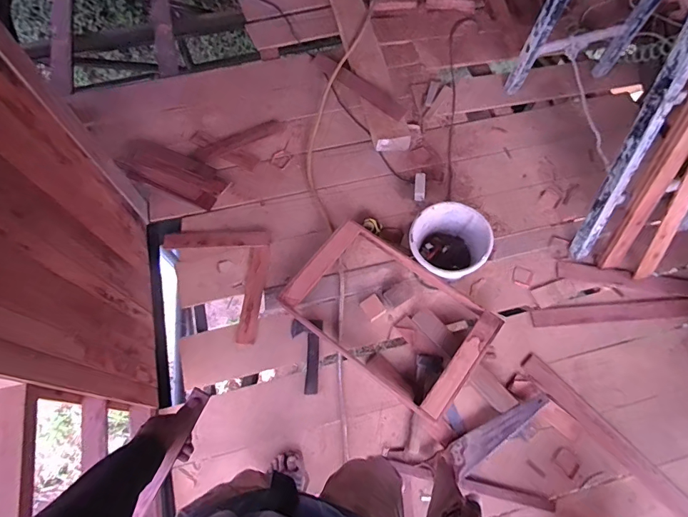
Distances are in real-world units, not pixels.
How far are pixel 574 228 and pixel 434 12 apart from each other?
144.4 centimetres

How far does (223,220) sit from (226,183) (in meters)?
0.182

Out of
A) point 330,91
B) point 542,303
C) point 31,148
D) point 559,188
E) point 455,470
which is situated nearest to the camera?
point 31,148

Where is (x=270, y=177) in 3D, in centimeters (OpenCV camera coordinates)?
(-32.9, -36.0, 188.7)

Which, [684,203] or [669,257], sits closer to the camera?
[684,203]

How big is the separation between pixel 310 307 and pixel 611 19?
2185 millimetres

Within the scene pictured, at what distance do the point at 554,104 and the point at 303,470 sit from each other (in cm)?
196.7

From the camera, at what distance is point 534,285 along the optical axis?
1661 millimetres

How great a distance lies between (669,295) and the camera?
1665mm

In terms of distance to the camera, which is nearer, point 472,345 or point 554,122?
point 472,345

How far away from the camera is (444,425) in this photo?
56.32 inches

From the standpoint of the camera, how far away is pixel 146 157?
189.8 centimetres

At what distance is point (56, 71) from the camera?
226.8cm

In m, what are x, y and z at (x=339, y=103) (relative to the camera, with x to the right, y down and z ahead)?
(-0.022, -0.747, 2.051)

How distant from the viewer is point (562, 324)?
5.220 ft

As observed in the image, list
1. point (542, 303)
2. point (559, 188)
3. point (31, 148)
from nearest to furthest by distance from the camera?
point (31, 148), point (542, 303), point (559, 188)

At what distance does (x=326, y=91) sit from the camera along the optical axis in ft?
6.790

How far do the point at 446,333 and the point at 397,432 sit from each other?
38.4 cm

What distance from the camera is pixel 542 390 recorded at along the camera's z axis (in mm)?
1509

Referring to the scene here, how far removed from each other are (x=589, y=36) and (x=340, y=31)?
3.903 ft

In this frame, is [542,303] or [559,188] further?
[559,188]

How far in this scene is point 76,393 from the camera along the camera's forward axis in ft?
3.644

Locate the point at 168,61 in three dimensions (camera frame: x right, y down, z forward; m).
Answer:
(-0.921, -1.034, 2.221)
